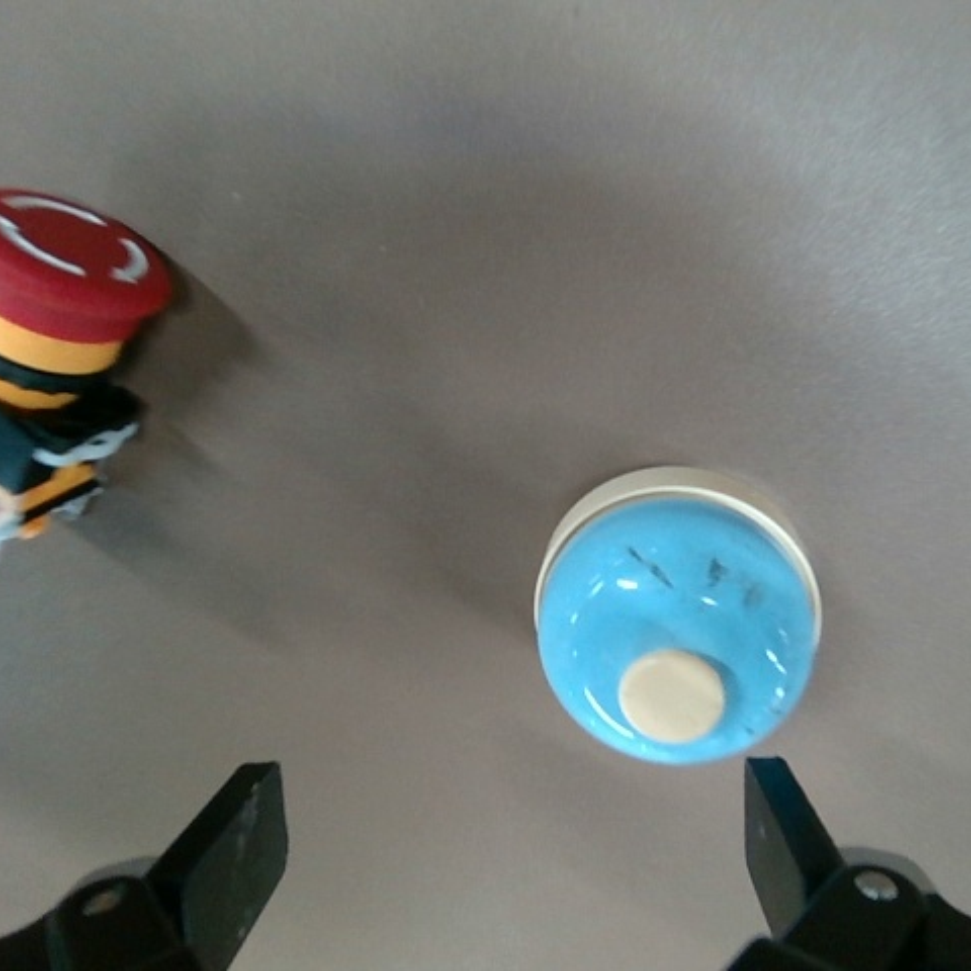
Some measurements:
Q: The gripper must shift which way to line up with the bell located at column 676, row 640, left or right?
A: right
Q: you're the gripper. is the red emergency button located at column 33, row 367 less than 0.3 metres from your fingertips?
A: yes
